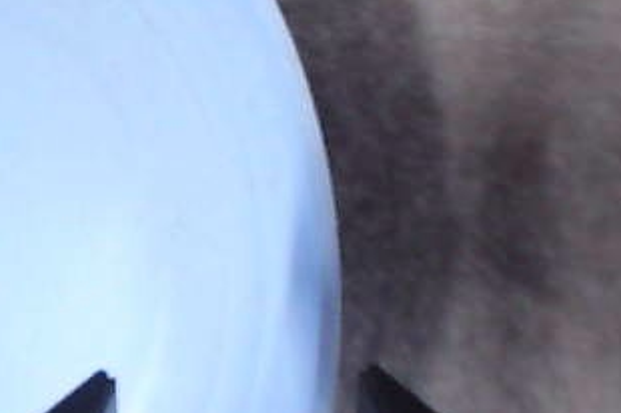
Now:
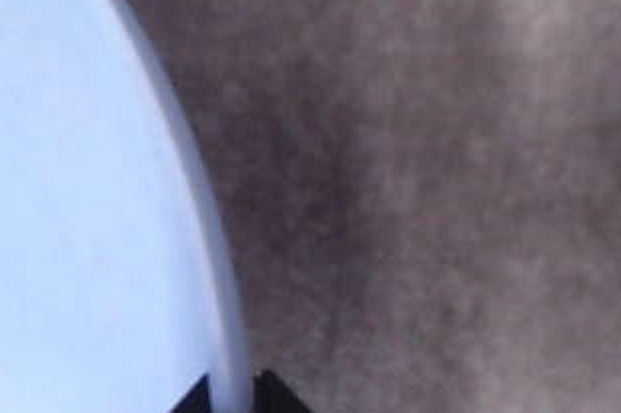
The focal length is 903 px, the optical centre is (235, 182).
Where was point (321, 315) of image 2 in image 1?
[364, 326]
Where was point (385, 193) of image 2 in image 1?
[445, 195]
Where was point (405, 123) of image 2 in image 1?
[473, 117]
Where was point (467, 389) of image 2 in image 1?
out of view
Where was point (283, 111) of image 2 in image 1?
[334, 96]
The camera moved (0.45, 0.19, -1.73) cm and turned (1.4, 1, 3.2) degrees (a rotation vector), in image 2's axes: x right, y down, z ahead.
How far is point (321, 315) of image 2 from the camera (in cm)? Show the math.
Match in image 1: (364, 326)
Lens distortion: small
Corrected for the turn = (364, 326) rotated by (-1.4, -1, -3.2) degrees = (357, 341)
Disparity in x = 357 - 321 = 36 px
Pixels from centre = 357 - 235 = 122 px
Depth = (focal length · move right - pixels from centre · move ahead) / disparity = (903 · 0.45 - 122 · (-1.73)) / 36 = (406.35 - (-211.06)) / 36 = 617.41 / 36 = 17.2 cm
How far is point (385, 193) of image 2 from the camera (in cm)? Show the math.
Match in image 1: (445, 195)
Lens distortion: small
Corrected for the turn = (445, 195) rotated by (-1.4, -1, -3.2) degrees = (430, 206)
Disparity in x = 430 - 385 = 45 px
Pixels from centre = 430 - 235 = 195 px
Depth = (focal length · move right - pixels from centre · move ahead) / disparity = (903 · 0.45 - 195 · (-1.73)) / 45 = (406.35 - (-337.35)) / 45 = 743.7 / 45 = 16.5 cm
